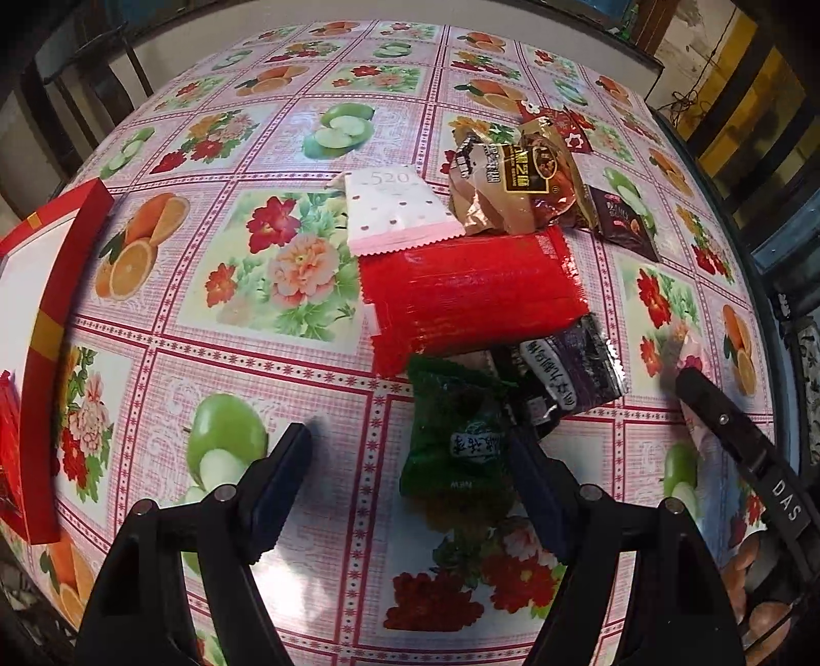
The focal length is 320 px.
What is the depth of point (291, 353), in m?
0.13
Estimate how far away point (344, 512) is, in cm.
11.0
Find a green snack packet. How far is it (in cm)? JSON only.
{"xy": [456, 440], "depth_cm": 11.1}
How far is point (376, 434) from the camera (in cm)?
12.3
